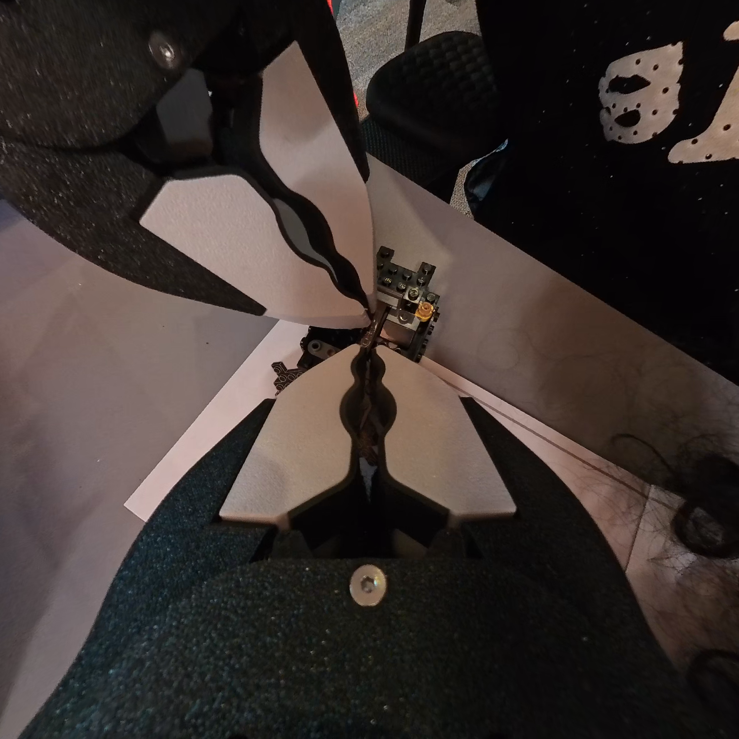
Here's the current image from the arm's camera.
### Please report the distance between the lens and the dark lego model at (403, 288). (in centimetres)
15.7 centimetres

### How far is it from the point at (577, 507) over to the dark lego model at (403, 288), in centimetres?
11.9 centimetres

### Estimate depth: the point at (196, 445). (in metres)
0.142 metres

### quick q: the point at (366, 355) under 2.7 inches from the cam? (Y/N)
N

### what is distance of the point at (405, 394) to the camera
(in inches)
3.8 inches

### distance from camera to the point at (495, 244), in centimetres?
18.7 centimetres

